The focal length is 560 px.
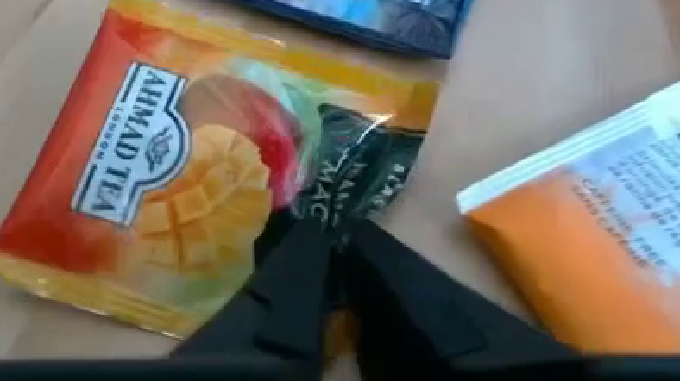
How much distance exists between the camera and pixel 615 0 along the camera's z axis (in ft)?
0.387

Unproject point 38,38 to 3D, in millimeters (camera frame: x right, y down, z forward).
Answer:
(-58, -29, 102)

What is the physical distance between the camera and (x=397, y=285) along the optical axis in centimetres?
7.9

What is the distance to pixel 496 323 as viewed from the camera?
0.225ft

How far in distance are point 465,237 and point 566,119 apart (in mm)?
31

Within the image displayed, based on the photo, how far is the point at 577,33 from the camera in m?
0.112

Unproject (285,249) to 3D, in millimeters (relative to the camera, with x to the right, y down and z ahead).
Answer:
(-9, 9, 89)

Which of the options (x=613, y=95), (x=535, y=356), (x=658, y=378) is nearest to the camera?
(x=658, y=378)

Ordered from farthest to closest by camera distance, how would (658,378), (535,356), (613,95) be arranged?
(613,95) > (535,356) > (658,378)

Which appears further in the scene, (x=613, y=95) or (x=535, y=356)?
(x=613, y=95)

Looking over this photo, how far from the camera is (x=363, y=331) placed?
0.290ft

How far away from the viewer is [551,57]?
109mm

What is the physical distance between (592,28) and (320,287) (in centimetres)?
7.8

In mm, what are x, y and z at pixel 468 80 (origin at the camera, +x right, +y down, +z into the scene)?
(24, -21, 105)

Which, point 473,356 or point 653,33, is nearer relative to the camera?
point 473,356

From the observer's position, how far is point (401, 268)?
8.4 cm

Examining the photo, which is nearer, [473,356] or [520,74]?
[473,356]

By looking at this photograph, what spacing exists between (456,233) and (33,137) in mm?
73

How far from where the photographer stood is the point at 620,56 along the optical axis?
110 mm

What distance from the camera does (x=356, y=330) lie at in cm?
8.7

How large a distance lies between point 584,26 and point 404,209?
0.189 ft

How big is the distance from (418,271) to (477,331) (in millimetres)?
17

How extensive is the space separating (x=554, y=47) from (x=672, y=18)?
27mm
